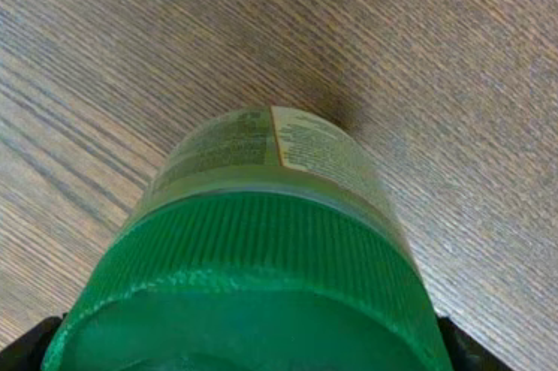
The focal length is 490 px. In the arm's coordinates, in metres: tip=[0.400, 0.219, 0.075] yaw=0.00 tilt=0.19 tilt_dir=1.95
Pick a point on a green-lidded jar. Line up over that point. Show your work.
Green-lidded jar: at (247, 334)
Spot straight below the gripper: (237, 348)
Offset right in the image ≈ 0.003 m
Offset up in the image ≈ 0.019 m
Image right, in the arm's axes = (cos(yaw), sin(yaw)) = (cos(0.00), sin(0.00)) = (1.000, 0.000)
Image up, in the arm's axes = (-sin(yaw), cos(yaw)) = (0.000, 1.000)
Move = offset right × image right + offset up × image up = 0.003 × (1.000, 0.000) + 0.019 × (0.000, 1.000) = (0.003, 0.019) m
New position = tip + move = (0.400, 0.219) + (0.003, 0.019) = (0.403, 0.238) m
Distance to move = √(0.003² + 0.019²) = 0.019 m
Lined up before the move (within 0.02 m)? 0.019 < 0.02, so yes
